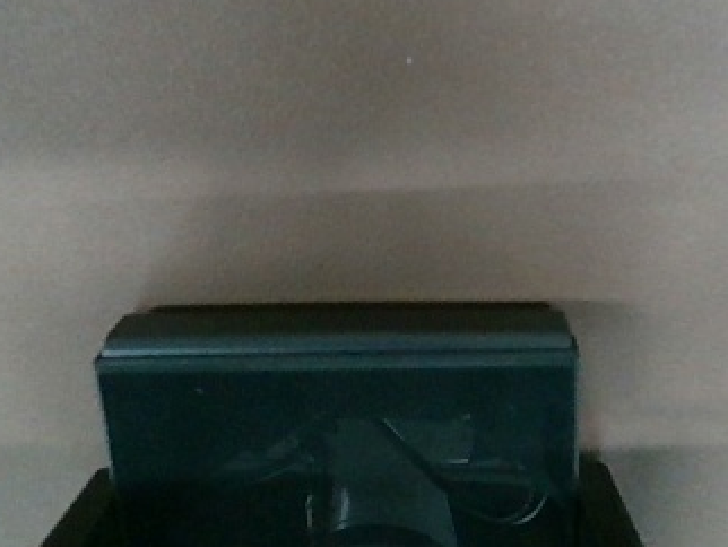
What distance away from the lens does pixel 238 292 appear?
5.53 inches

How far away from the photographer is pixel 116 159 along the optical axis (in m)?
0.13

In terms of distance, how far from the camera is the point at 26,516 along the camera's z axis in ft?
0.53

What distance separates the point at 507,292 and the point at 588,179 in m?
0.02

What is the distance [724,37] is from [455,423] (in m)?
0.07

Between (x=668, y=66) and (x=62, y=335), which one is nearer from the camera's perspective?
(x=668, y=66)

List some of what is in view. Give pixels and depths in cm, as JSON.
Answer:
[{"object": "glossy black phone", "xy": [338, 423], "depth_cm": 13.0}]

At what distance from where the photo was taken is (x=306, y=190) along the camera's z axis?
0.435ft

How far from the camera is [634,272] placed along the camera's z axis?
0.13 meters

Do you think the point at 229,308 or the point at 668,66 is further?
the point at 229,308

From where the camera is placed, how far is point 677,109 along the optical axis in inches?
4.85

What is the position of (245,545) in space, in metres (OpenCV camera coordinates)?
(-0.018, 0.041, 0.138)

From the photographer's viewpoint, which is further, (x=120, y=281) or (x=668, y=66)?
(x=120, y=281)

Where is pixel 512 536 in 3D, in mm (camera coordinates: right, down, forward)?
(22, 39, 135)

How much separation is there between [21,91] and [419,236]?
2.48 inches

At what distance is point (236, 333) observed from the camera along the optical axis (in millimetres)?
131

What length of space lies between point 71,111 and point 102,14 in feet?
0.05

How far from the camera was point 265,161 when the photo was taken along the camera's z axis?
131mm
